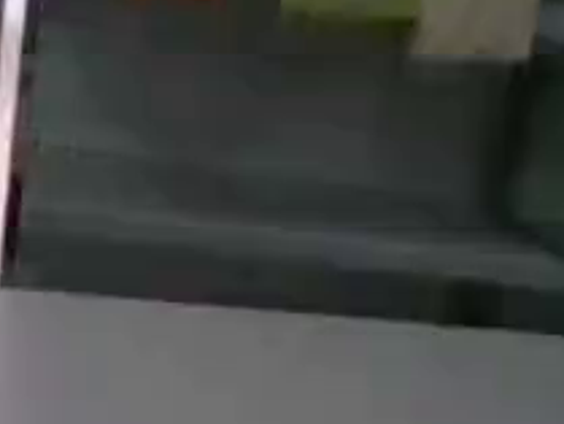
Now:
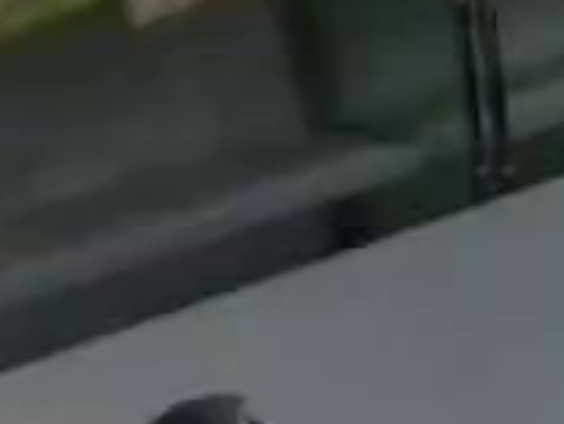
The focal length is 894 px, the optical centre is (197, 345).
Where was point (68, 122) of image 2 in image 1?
[275, 111]
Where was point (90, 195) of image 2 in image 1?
[267, 184]
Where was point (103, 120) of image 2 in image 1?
[306, 123]
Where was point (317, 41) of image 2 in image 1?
[519, 138]
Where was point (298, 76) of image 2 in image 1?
[486, 161]
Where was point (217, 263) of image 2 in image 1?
[343, 294]
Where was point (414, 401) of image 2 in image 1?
out of view
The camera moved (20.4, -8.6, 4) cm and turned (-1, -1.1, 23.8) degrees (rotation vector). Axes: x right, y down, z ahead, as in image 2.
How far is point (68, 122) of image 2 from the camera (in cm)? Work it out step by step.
In image 1: (275, 111)
Lens distortion: small
Corrected for the turn = (275, 111) rotated by (1, 1.1, -23.8) degrees = (187, 79)
Disparity in x = 187 − 68 = 119 px
Pixels from centre = 187 − 197 = -10 px
Depth = (focal length × move right − pixels from centre × move ahead) ÷ disparity = (894 × 20.4 − (-10) × 4) ÷ 119 = (18237.6 − (-40)) ÷ 119 = 18277.6 ÷ 119 = 153.6 cm
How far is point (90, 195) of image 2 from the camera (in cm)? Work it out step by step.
In image 1: (267, 184)
Lens distortion: small
Corrected for the turn = (267, 184) rotated by (1, 1.1, -23.8) degrees = (210, 150)
Disparity in x = 210 − 90 = 120 px
Pixels from centre = 210 − 197 = 13 px
Depth = (focal length × move right − pixels from centre × move ahead) ÷ disparity = (894 × 20.4 − 13 × 4) ÷ 120 = (18237.6 − 52) ÷ 120 = 18185.6 ÷ 120 = 151.5 cm
